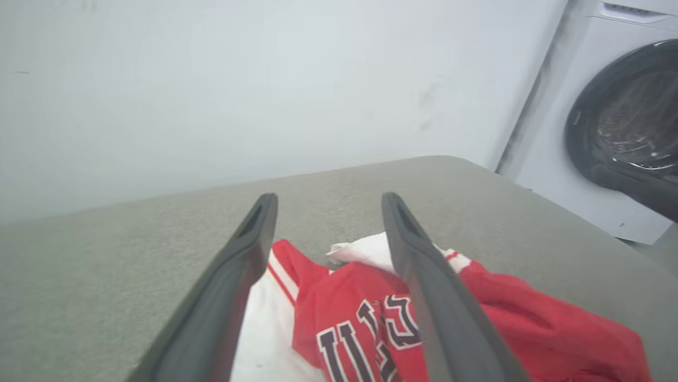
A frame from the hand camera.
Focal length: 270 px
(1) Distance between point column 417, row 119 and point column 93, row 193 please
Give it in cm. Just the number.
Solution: 76
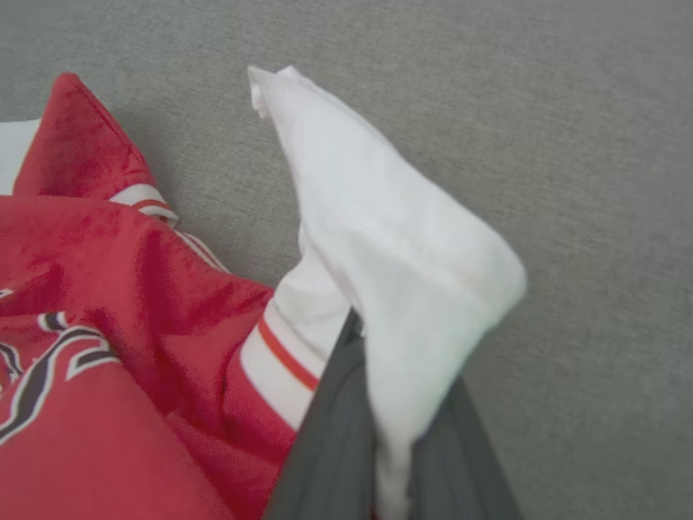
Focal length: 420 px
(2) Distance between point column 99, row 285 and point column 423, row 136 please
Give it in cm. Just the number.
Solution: 15
